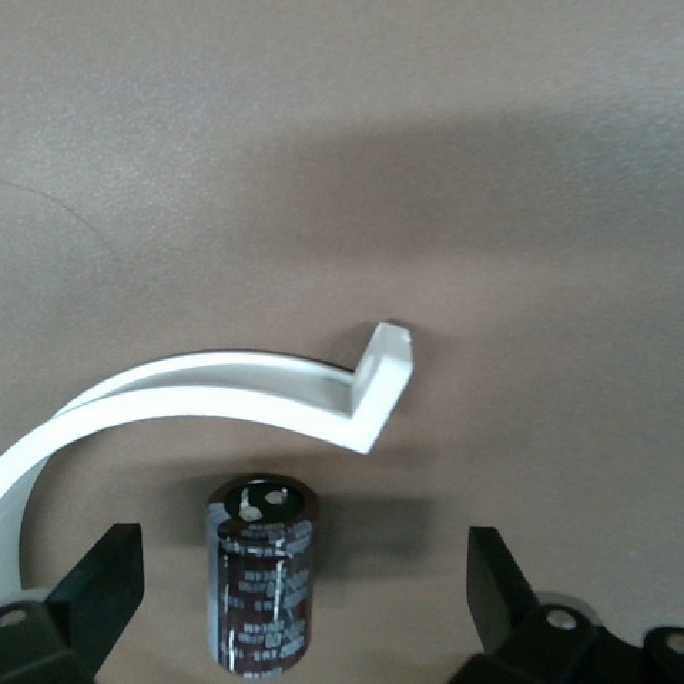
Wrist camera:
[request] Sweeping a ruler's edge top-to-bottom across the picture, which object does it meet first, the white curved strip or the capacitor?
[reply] the white curved strip
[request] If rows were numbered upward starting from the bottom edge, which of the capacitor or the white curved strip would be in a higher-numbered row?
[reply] the white curved strip
